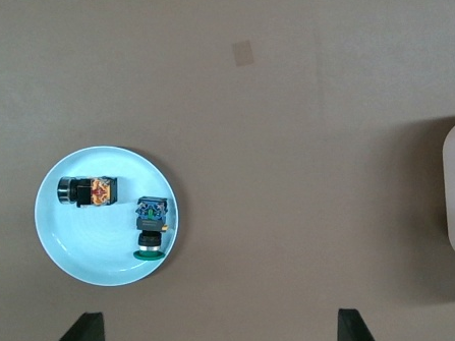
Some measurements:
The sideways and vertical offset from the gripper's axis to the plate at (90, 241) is 20.4 cm left and 6.7 cm down.
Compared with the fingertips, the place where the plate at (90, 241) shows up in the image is higher.
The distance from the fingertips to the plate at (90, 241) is 41.9 cm.
